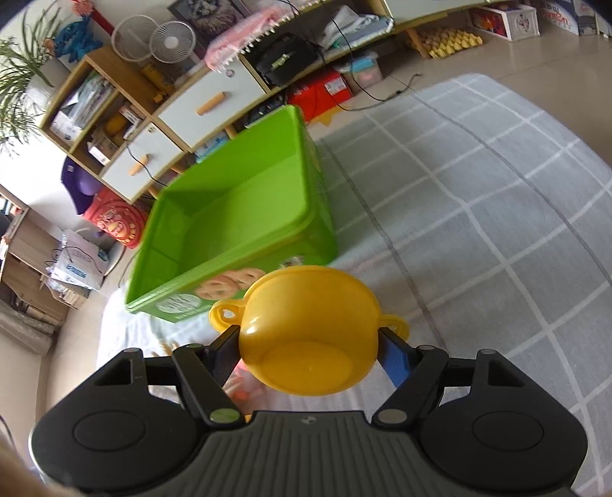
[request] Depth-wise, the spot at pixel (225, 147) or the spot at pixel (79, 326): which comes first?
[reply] the spot at pixel (225, 147)
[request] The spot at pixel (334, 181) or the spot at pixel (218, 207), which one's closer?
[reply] the spot at pixel (334, 181)
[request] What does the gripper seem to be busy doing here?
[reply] Moving a yellow toy pot
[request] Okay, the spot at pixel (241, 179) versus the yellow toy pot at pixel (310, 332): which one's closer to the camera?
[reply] the yellow toy pot at pixel (310, 332)
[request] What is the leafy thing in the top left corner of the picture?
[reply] A potted plant
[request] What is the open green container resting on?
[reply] The green container is on a grey checked cloth.
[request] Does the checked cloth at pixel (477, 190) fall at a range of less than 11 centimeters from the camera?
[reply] nope
